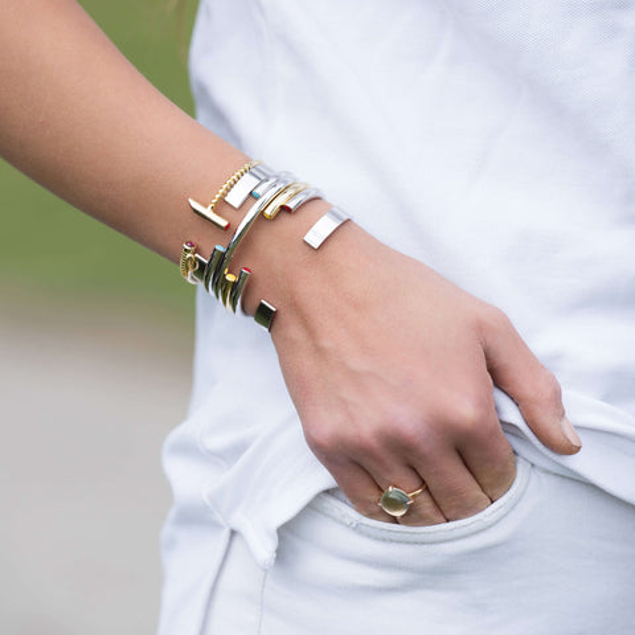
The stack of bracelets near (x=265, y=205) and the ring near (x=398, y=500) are 4.8 inches apart.
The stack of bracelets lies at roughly 21.2 inches from the camera.
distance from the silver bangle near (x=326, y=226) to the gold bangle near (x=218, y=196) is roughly 1.7 inches
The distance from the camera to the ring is 20.9 inches.
